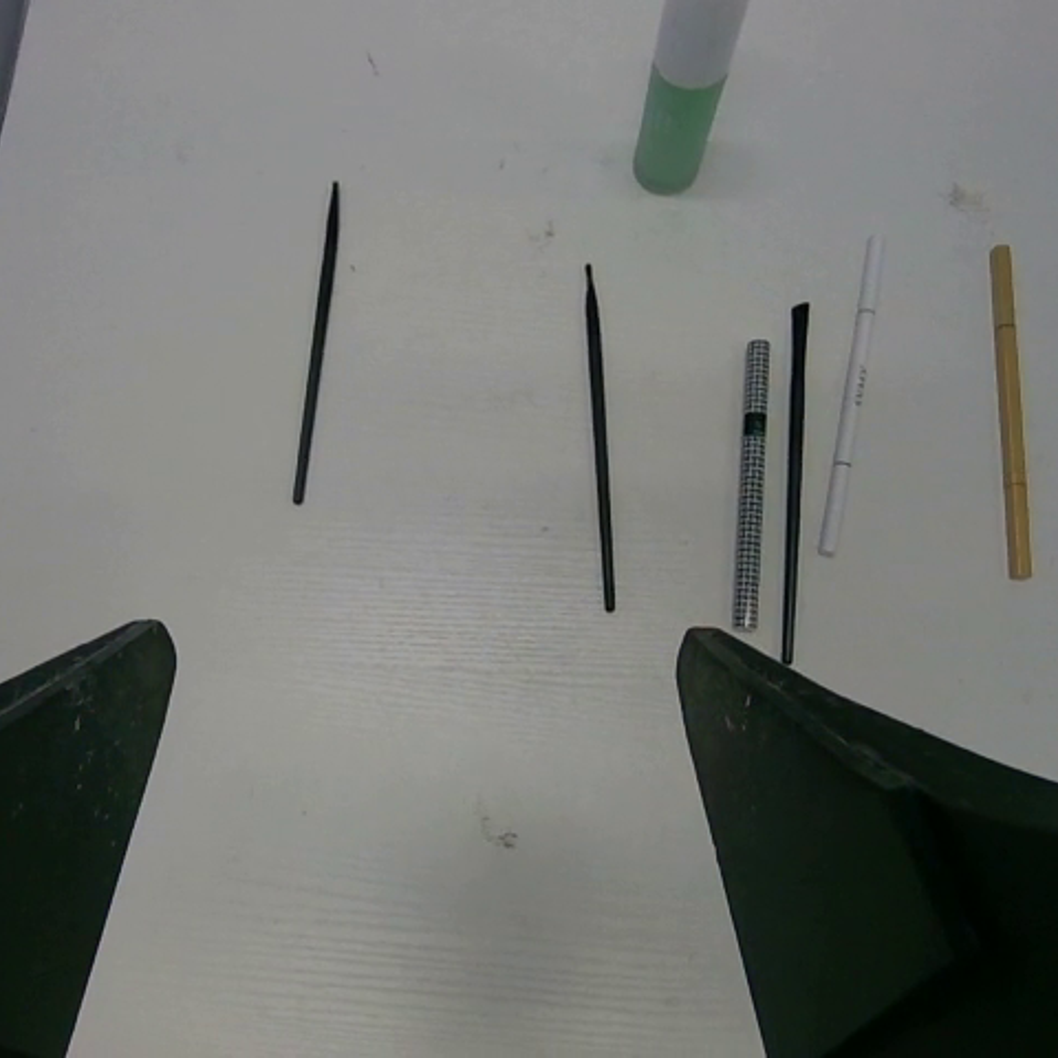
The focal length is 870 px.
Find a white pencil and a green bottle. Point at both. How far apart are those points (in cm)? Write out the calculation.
White pencil: pixel (854, 391), depth ≈ 37.4 cm
Green bottle: pixel (688, 71), depth ≈ 32.9 cm
Gap across the image ≈ 14.3 cm
Depth gap = 37.4 − 32.9 = 4.5 cm
Distance = √(gap across the image² + depth gap²) = √(14.3² + 4.5²) = 15.0 cm
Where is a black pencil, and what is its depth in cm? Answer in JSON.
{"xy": [329, 241], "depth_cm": 41.2}
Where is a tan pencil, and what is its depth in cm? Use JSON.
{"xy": [1001, 258], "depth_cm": 38.2}
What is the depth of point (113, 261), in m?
0.420
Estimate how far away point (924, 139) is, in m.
0.400
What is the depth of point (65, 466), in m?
0.399
